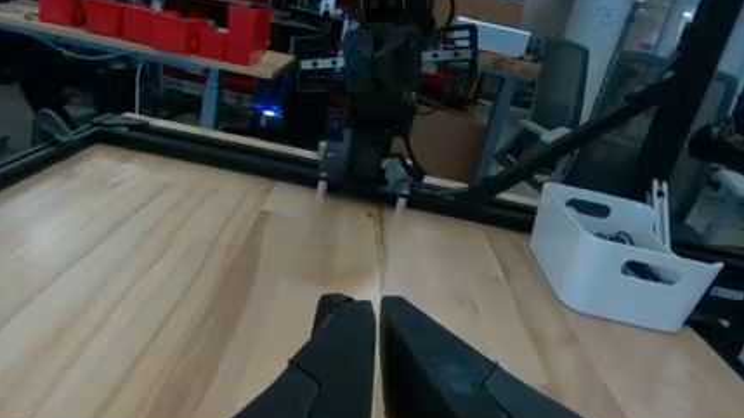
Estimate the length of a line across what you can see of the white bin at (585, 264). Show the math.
Real size ≈ 18.9 cm
Opposite edges: (532, 239), (711, 282)
Size in the image = √((711 - 532)² + (282 - 239)²) = 184 px
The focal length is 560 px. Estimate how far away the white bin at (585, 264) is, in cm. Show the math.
Depth = focal length · real size / size in the image = 560 · 18.9 / 184 = 57.5 cm
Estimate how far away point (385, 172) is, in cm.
77.1
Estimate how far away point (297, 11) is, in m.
3.304
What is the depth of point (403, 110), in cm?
71.7
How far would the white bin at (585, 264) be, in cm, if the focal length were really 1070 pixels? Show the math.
Depth = focal length · real size / size in the image = 1070 · 18.9 / 184 = 109.9 cm
